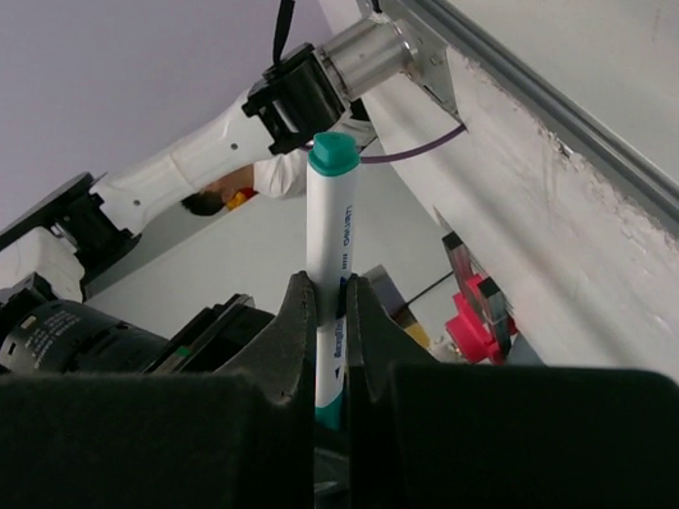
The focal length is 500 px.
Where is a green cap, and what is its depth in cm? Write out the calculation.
Location: (334, 156)
Opposite edges: (308, 154), (358, 154)
Span in pixels = 358 - 308 = 50 px
Physical span ≈ 1.1 cm
Distance from the camera = focal length × physical span / span in pixels = 500 × 1.1 / 50 = 11.0 cm
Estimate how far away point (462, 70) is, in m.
0.417
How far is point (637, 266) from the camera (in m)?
0.329
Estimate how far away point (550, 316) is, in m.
0.632
